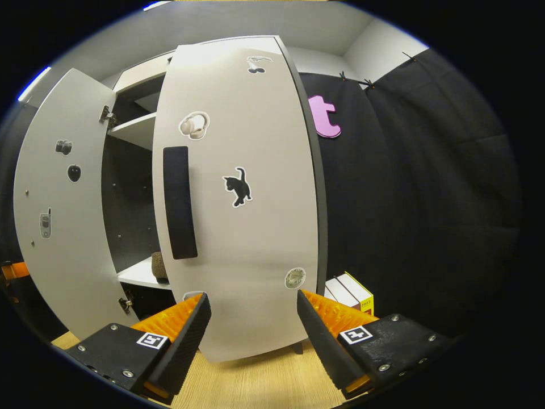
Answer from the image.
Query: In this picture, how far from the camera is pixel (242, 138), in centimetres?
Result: 28.2 cm
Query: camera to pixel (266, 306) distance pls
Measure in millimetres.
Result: 299 mm
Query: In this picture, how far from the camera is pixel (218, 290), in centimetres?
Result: 26.9 cm
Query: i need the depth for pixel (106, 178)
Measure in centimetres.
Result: 35.0 cm
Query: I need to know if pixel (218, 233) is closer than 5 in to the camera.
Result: no
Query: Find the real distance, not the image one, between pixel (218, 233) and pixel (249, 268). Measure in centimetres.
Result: 8.7 cm
